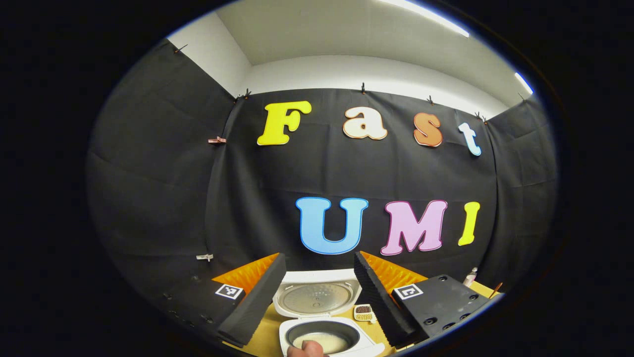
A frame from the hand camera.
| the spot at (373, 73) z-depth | 0.93 m |
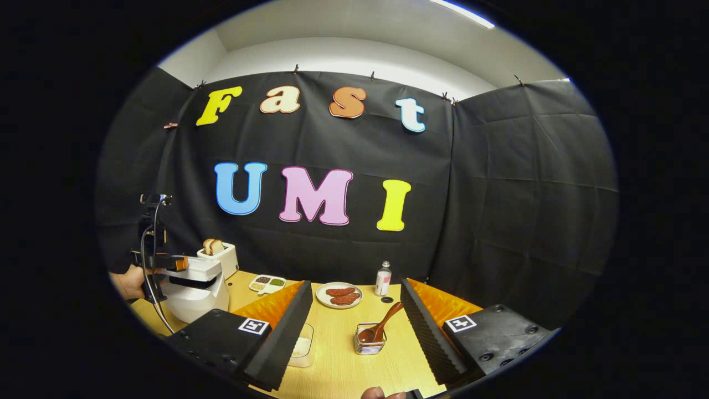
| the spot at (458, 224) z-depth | 0.89 m |
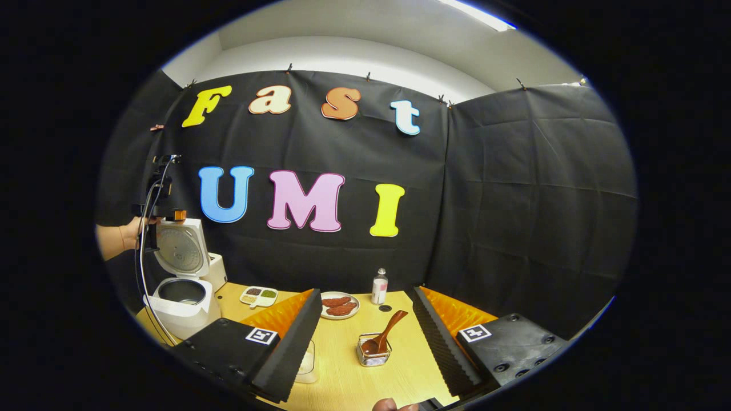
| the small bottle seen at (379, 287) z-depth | 0.68 m |
